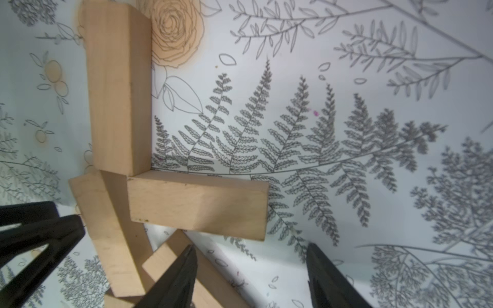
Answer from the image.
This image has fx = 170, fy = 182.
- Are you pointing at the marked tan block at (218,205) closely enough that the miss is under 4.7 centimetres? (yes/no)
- Yes
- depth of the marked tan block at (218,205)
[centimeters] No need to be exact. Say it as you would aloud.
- Eight centimetres
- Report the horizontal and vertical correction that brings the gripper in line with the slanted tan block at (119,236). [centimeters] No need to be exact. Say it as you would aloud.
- Left by eight centimetres / up by zero centimetres
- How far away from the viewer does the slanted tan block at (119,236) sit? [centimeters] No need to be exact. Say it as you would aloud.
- Ten centimetres
